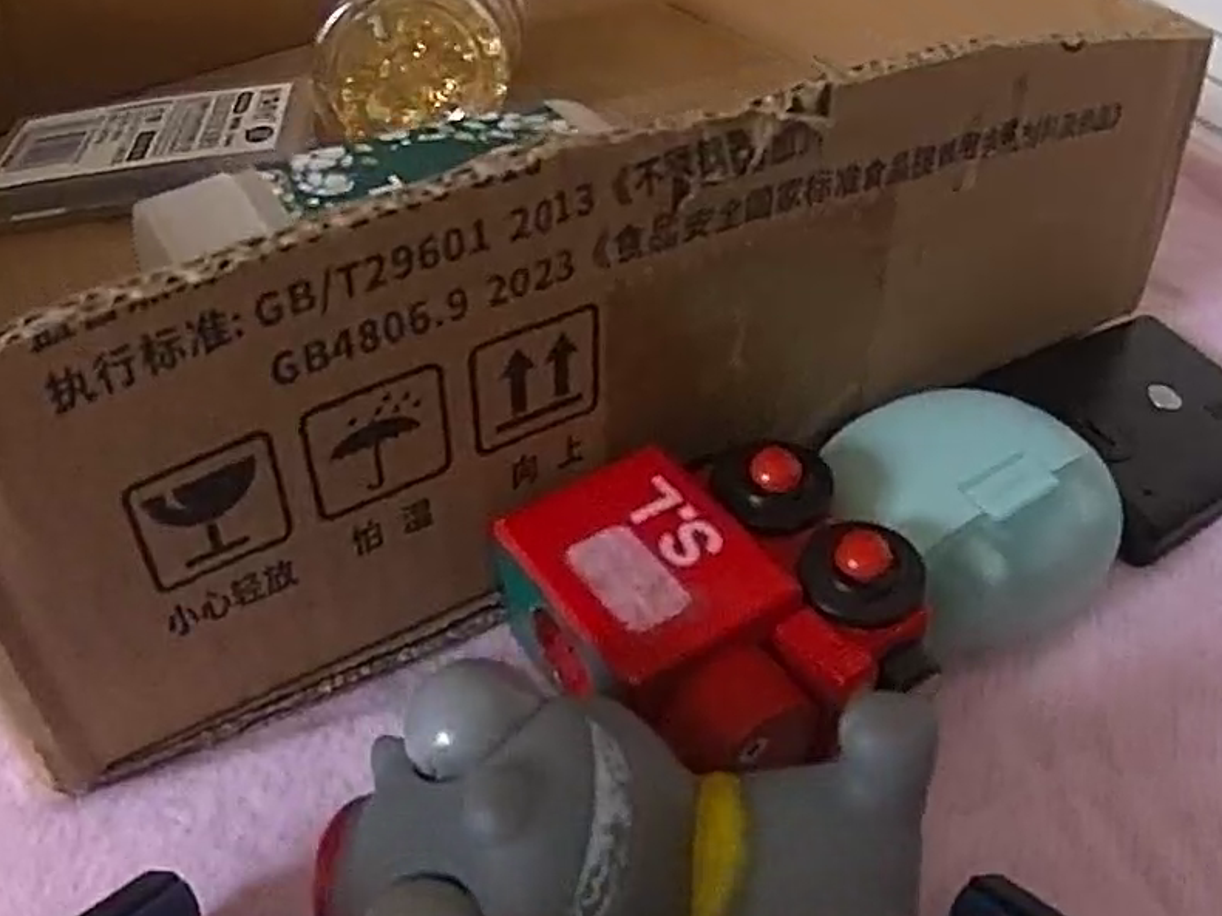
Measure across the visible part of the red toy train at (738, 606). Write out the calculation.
Physical size ≈ 6.1 cm
Opposite edges: (510, 620), (924, 595)
Size in the image = √((924 - 510)² + (620 - 595)²) = 415 px
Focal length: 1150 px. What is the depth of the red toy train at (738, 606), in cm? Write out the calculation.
Depth = focal length × physical size / size in the image = 1150 × 6.1 / 415 = 16.9 cm
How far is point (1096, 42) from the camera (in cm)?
17.0
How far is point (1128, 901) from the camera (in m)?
0.152
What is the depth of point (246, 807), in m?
0.162
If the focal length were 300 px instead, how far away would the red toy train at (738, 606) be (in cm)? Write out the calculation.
Depth = focal length × physical size / size in the image = 300 × 6.1 / 415 = 4.4 cm
